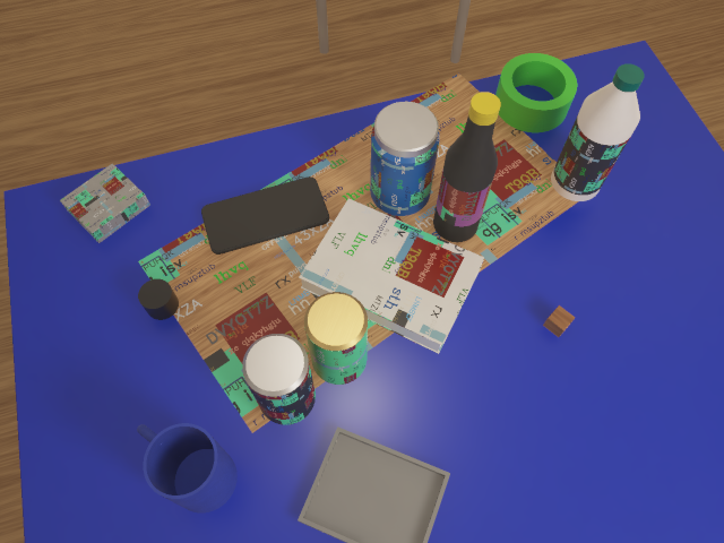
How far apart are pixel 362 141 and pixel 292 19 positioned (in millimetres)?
1169

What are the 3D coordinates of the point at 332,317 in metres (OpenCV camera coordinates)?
(-0.031, 0.047, 0.655)

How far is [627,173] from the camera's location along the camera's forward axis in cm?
88.8

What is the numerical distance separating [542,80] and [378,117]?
0.334 metres

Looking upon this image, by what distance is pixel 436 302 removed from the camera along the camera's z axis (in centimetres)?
76.4

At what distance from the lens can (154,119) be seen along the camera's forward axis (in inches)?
68.29

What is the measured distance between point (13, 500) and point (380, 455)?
959 millimetres

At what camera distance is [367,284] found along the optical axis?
2.543 ft

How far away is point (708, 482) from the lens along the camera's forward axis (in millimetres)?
698

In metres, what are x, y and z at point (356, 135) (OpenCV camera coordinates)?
(-0.007, -0.197, 0.918)

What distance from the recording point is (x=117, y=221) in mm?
833

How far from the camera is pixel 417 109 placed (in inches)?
29.86

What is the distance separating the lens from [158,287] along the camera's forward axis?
76.8 centimetres

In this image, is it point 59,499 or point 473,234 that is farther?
point 473,234

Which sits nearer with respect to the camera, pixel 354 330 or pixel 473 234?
pixel 354 330

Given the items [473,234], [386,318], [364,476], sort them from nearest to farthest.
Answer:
[364,476], [386,318], [473,234]

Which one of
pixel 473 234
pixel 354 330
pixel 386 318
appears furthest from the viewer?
pixel 473 234

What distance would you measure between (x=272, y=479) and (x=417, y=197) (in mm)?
385

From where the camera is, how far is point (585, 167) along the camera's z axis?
804mm

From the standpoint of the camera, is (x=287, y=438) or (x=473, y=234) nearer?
(x=287, y=438)

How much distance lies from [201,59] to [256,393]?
145.8 centimetres

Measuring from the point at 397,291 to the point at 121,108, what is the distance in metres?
1.299

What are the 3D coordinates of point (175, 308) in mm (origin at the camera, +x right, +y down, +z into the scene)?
(-230, 45, 787)
